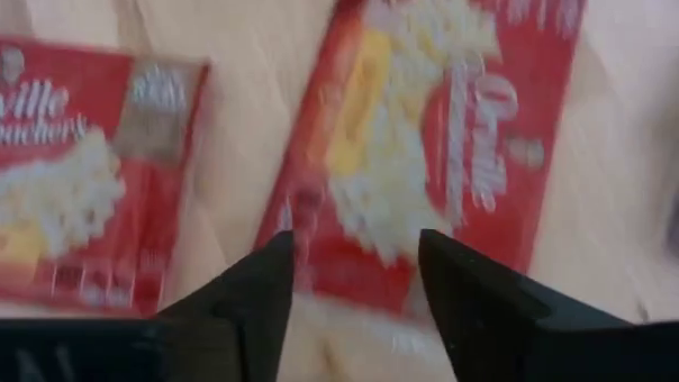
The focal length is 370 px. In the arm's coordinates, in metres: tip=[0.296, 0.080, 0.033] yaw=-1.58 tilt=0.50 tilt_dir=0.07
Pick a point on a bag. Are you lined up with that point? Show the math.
Bag: at (437, 135)
Going straight down, the gripper lands at: (352, 241)
Gap right in the image ≈ 0.035 m
Gap up in the image ≈ 0.042 m
Image right, in the arm's axes = (cos(yaw), sin(yaw)) = (cos(-1.58), sin(-1.58)) = (-0.009, -1.000)
Image up, in the arm's axes = (-sin(yaw), cos(yaw)) = (1.000, -0.009)
Move = gap right · image right + gap up · image up = 0.035 · (-0.009, -1.000) + 0.042 · (1.000, -0.009) = (0.042, -0.035) m
New position = tip + move = (0.296, 0.080) + (0.042, -0.035) = (0.338, 0.045) m
Distance to move = √(0.042² + (-0.035)²) = 0.055 m
Lined up (within 0.02 m)? 0.055 ≥ 0.02, so no
